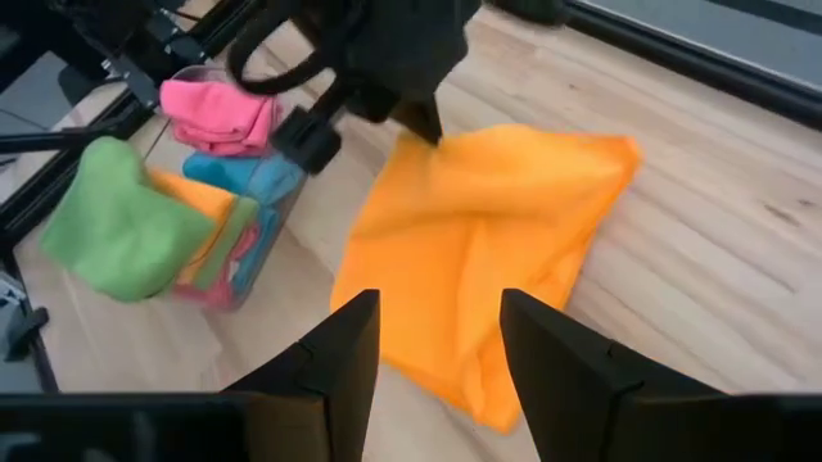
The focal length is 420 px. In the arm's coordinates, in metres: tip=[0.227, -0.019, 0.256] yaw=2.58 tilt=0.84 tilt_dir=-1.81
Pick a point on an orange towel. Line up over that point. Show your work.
Orange towel: at (486, 207)
Spot straight below the gripper: (531, 385)
Offset right in the picture ~ -0.019 m
Offset up in the picture ~ 0.146 m
Picture right, in the arm's axes = (cos(yaw), sin(yaw)) = (cos(2.58), sin(2.58)) = (-0.846, 0.533)
Picture up, in the arm's axes = (-sin(yaw), cos(yaw)) = (-0.533, -0.846)
Move = offset right * picture right + offset up * picture up = -0.019 * (-0.846, 0.533) + 0.146 * (-0.533, -0.846) = (-0.062, -0.134) m
Target = tip + move = (0.227, -0.019) + (-0.062, -0.134) = (0.165, -0.153) m
Distance to move = sqrt((-0.062)**2 + (-0.134)**2) = 0.148 m
Lined up to begin with (within 0.02 m)? 0.148 >= 0.02, so no
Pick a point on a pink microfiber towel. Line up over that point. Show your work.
Pink microfiber towel: at (224, 119)
Spot straight below the gripper: (531, 385)
Offset right in the picture ~ -0.275 m
Offset up in the picture ~ 0.263 m
Picture right, in the arm's axes = (cos(yaw), sin(yaw)) = (cos(2.58), sin(2.58)) = (-0.846, 0.533)
Picture up, in the arm's axes = (-sin(yaw), cos(yaw)) = (-0.533, -0.846)
Move = offset right * picture right + offset up * picture up = -0.275 * (-0.846, 0.533) + 0.263 * (-0.533, -0.846) = (0.092, -0.369) m
Target = tip + move = (0.227, -0.019) + (0.092, -0.369) = (0.319, -0.388) m
Distance to move = sqrt(0.092**2 + (-0.369)**2) = 0.380 m
Lined up to begin with (within 0.02 m)? 0.380 >= 0.02, so no
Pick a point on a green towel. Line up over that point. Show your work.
Green towel: at (123, 235)
Spot straight below the gripper: (531, 385)
Offset right in the picture ~ -0.331 m
Offset up in the picture ~ 0.125 m
Picture right, in the arm's axes = (cos(yaw), sin(yaw)) = (cos(2.58), sin(2.58)) = (-0.846, 0.533)
Picture up, in the arm's axes = (-sin(yaw), cos(yaw)) = (-0.533, -0.846)
Move = offset right * picture right + offset up * picture up = -0.331 * (-0.846, 0.533) + 0.125 * (-0.533, -0.846) = (0.213, -0.282) m
Target = tip + move = (0.227, -0.019) + (0.213, -0.282) = (0.440, -0.301) m
Distance to move = sqrt(0.213**2 + (-0.282)**2) = 0.353 m
Lined up to begin with (within 0.02 m)? 0.353 >= 0.02, so no
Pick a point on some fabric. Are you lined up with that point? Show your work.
Fabric: at (261, 179)
Spot straight below the gripper: (531, 385)
Offset right in the picture ~ -0.257 m
Offset up in the picture ~ 0.215 m
Picture right, in the arm's axes = (cos(yaw), sin(yaw)) = (cos(2.58), sin(2.58)) = (-0.846, 0.533)
Picture up, in the arm's axes = (-sin(yaw), cos(yaw)) = (-0.533, -0.846)
Move = offset right * picture right + offset up * picture up = -0.257 * (-0.846, 0.533) + 0.215 * (-0.533, -0.846) = (0.103, -0.319) m
Target = tip + move = (0.227, -0.019) + (0.103, -0.319) = (0.330, -0.338) m
Distance to move = sqrt(0.103**2 + (-0.319)**2) = 0.335 m
Lined up (within 0.02 m)? 0.335 >= 0.02, so no
